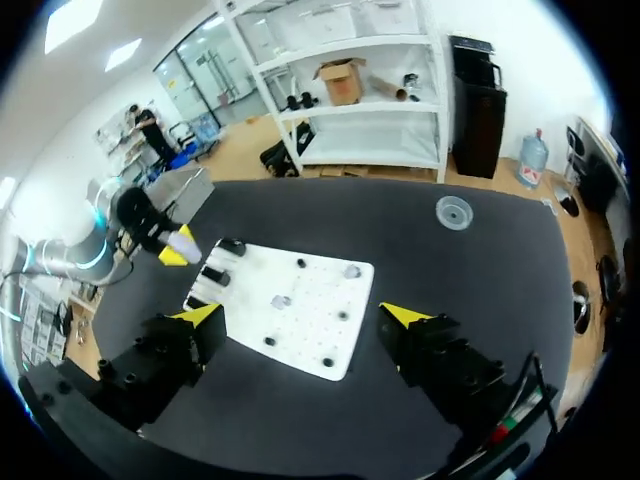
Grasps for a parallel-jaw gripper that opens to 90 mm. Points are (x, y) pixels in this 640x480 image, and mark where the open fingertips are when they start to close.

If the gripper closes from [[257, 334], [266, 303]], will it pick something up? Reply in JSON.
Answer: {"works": false, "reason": "misses"}

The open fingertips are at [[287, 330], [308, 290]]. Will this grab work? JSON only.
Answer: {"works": false, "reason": "slips"}

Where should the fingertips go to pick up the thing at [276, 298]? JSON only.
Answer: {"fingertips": [[284, 291], [285, 320]]}

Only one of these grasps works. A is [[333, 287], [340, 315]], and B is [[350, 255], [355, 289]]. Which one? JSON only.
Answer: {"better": "B", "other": "misses"}

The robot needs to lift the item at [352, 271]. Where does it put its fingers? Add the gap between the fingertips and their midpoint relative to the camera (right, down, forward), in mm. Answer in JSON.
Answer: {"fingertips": [[350, 261], [355, 282]], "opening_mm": 32, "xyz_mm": [60, 51, 276]}

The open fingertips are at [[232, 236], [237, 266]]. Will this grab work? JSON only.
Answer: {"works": true}

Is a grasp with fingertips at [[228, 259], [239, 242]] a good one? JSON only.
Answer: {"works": true}

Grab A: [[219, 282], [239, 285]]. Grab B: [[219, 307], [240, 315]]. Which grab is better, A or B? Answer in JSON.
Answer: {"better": "A", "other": "misses"}

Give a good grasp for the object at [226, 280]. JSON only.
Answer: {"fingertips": [[218, 298], [240, 267]]}

